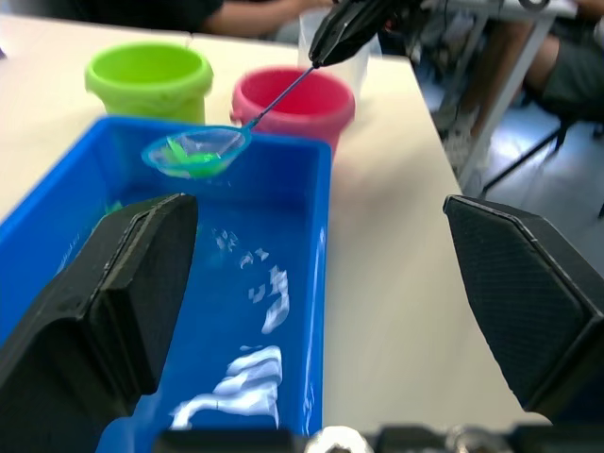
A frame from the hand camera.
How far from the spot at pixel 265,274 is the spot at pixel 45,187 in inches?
They're about 6.3 inches apart.

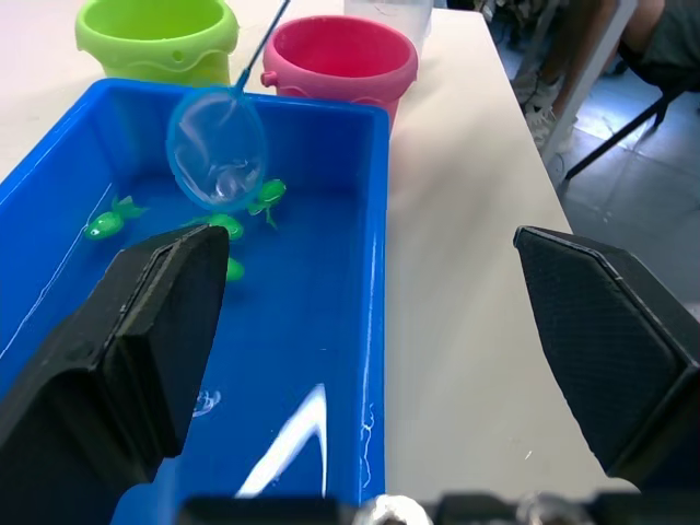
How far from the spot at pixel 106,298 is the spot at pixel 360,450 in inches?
They're about 4.2 inches apart.

